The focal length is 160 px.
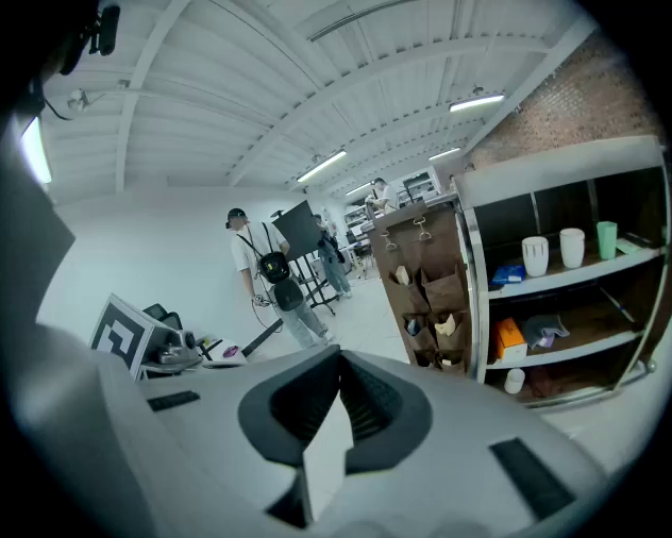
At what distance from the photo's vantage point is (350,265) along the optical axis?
3.73 m

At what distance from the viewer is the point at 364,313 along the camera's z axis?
197.2cm

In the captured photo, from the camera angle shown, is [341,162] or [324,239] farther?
[341,162]

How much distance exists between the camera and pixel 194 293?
1.66 meters

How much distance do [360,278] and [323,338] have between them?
1910 mm

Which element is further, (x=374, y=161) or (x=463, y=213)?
(x=374, y=161)

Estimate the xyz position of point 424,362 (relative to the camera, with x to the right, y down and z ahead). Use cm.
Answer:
(37.1, 39.1, 56.6)

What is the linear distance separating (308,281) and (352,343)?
4.255 feet

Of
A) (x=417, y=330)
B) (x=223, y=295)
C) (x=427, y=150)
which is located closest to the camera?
(x=417, y=330)

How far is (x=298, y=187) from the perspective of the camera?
12.766 ft

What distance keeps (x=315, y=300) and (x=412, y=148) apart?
13.381 ft

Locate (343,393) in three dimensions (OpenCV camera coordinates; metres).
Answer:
(0.005, 0.086, 0.094)

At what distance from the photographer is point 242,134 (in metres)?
1.62

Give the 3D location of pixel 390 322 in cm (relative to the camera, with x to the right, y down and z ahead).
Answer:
(56.2, 55.3, 155.5)

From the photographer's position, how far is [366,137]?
260.8 centimetres

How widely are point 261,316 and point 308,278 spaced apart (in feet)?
3.25

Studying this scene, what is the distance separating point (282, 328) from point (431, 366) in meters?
2.32

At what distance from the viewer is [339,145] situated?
2.71m

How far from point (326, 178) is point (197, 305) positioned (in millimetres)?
4093

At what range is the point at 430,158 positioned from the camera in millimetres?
3326

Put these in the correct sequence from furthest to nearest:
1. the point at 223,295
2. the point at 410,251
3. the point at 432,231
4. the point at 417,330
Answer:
the point at 223,295 > the point at 417,330 > the point at 410,251 > the point at 432,231

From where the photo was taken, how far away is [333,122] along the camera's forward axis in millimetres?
2006

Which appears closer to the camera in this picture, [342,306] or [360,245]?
[342,306]
